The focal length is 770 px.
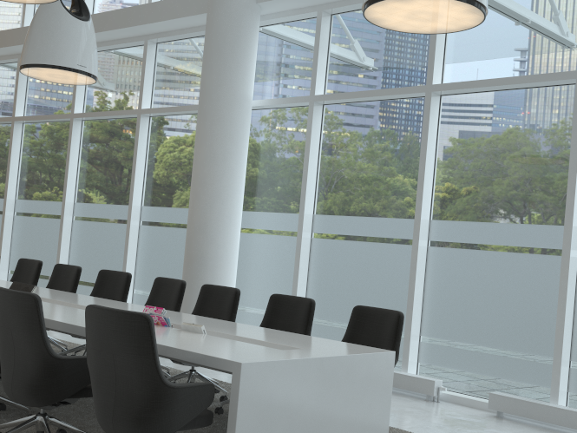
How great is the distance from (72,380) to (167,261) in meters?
6.42

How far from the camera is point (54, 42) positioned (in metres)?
8.37

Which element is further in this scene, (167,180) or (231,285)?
(167,180)

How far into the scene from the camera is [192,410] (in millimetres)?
3875

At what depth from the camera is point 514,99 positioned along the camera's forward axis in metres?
7.64

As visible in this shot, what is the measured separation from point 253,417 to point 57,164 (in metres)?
9.41

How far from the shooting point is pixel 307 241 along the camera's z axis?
30.0ft

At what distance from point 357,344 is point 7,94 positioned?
9.96m

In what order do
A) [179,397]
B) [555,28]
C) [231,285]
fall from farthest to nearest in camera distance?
[231,285], [555,28], [179,397]

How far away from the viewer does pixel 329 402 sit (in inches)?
179

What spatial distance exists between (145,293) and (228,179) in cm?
275

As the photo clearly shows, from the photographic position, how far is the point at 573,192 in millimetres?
6971

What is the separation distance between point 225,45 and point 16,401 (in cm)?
578

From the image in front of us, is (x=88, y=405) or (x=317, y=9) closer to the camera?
(x=88, y=405)

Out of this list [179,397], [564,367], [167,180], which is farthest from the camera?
[167,180]

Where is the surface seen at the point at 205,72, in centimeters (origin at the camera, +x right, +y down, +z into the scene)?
(-101, -174, 930)

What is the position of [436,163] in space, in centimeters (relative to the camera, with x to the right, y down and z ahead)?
(155, -56, 816)

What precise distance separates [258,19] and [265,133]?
1.40 meters

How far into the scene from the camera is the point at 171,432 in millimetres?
3822

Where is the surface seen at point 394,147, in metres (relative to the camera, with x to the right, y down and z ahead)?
(1.16, -0.75, 8.53)

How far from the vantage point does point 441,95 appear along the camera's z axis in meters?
8.20

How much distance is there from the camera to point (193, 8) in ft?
33.1

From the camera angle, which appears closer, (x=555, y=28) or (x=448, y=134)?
(x=555, y=28)
